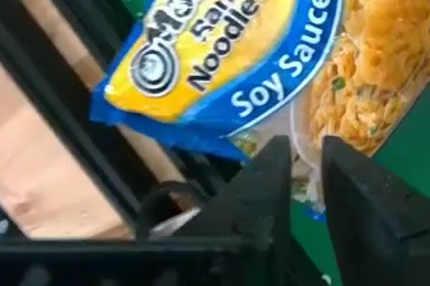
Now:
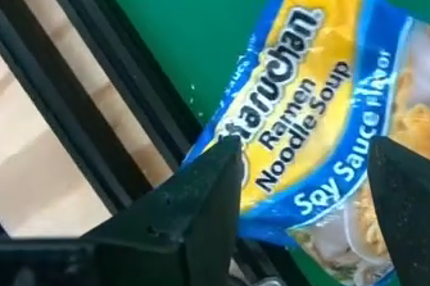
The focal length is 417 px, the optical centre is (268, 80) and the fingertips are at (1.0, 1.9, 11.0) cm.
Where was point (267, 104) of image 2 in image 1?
out of view
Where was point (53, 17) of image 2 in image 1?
out of view
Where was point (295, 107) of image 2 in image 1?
out of view
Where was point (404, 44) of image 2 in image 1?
out of view
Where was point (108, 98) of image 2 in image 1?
[40, 2]
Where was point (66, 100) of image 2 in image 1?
out of view
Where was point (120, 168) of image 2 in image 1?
[58, 80]
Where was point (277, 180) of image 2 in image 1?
[211, 76]
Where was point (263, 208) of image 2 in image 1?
[197, 111]
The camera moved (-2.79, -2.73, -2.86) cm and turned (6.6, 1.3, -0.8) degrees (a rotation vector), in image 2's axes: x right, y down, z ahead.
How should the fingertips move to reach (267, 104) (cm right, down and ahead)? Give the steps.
Same point in image 1: out of view, so can't triangulate
Estimated depth: about 18.7 cm
Right of the camera = (x - centre x) * depth / focal length = (267 - 268) * 18.7 / 417 = 0.0 cm
Down from the camera = (y - centre y) * depth / focal length = (104 - 80) * 18.7 / 417 = 1.1 cm
Offset = (right, down, depth) - fingertips = (0.0, 1.1, 18.7) - (1.0, 1.9, 11.0) = (-1.0, -0.8, 7.7) cm
Would the fingertips close on that exact spot? no
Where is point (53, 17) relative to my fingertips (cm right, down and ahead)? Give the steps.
Same point in image 1: out of view, so can't triangulate
Estimated depth: about 22.4 cm
Right of the camera = (x - centre x) * depth / focal length = (53 - 268) * 22.4 / 417 = -11.5 cm
Down from the camera = (y - centre y) * depth / focal length = (17 - 80) * 22.4 / 417 = -3.4 cm
Offset = (right, down, depth) - fingertips = (-11.5, -3.4, 22.4) - (1.0, 1.9, 11.0) = (-12.5, -5.3, 11.4) cm
Would the fingertips close on that exact spot? no
